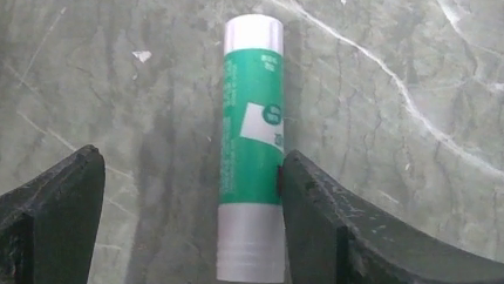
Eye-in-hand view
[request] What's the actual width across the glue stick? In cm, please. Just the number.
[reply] 1.8
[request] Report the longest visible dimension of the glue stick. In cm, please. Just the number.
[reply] 8.1
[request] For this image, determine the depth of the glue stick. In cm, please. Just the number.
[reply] 14.8
